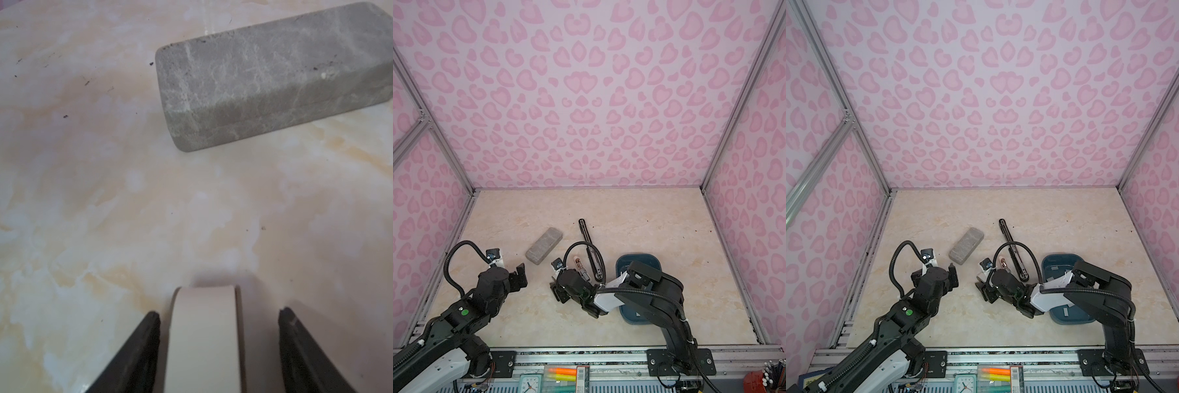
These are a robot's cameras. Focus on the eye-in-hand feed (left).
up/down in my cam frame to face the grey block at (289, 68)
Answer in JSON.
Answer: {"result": "up"}
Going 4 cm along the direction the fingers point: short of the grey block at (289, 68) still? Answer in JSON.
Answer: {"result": true}
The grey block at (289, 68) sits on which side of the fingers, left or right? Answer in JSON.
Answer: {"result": "right"}
